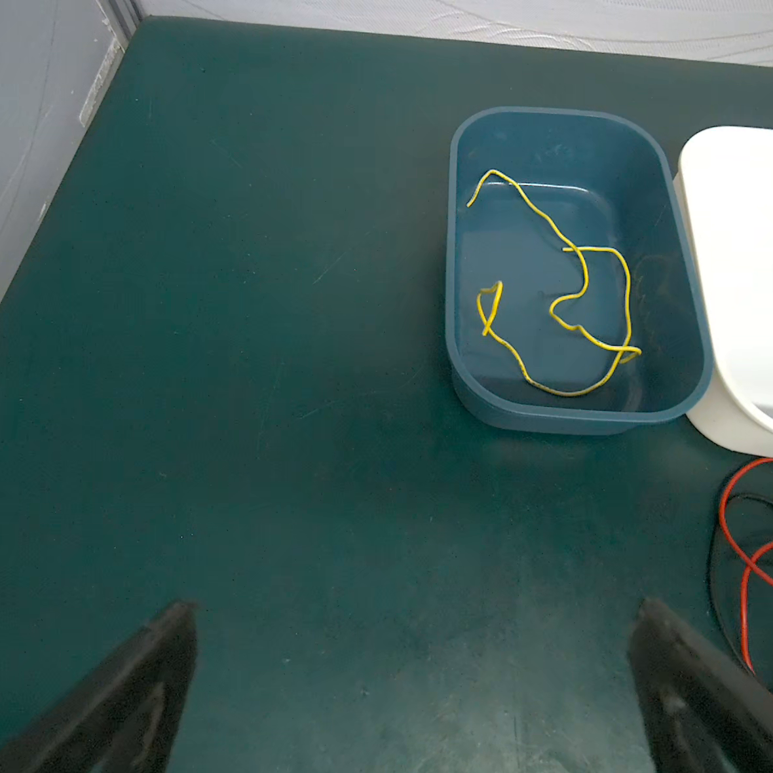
Is the gripper going to be short of the blue bin at 572,421 even after moving 80 mm in the direction it points? Answer yes or no. yes
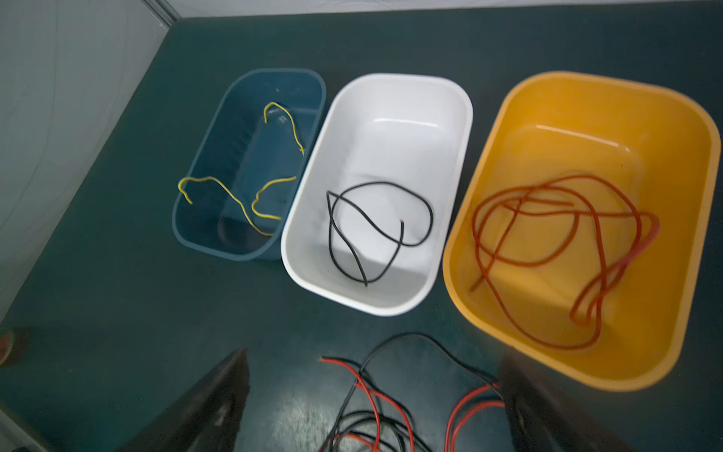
Is the gripper going to be short of the orange bin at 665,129 even after moving 80 mm in the direction it points? Answer yes or no. yes
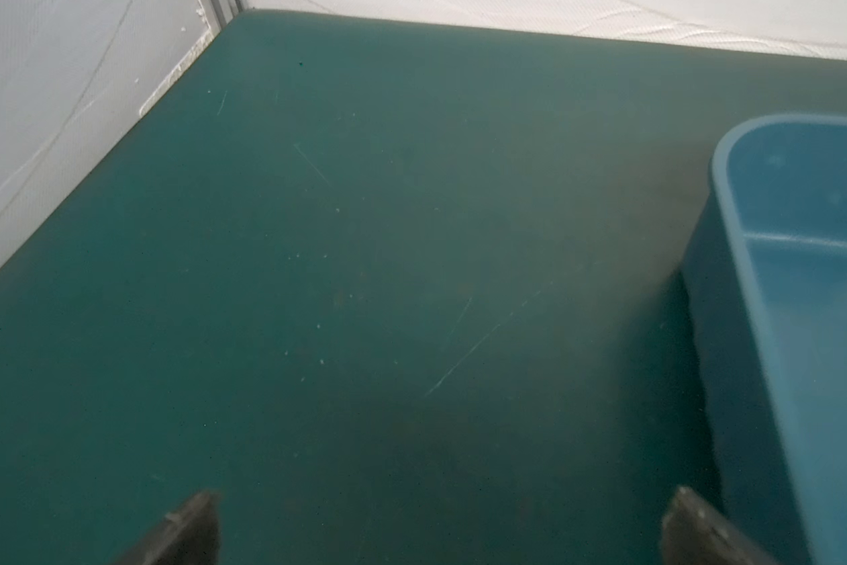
Is the gripper going to be short of the blue bin at 737,377 even after moving 100 mm in the direction it points? Answer yes or no. no
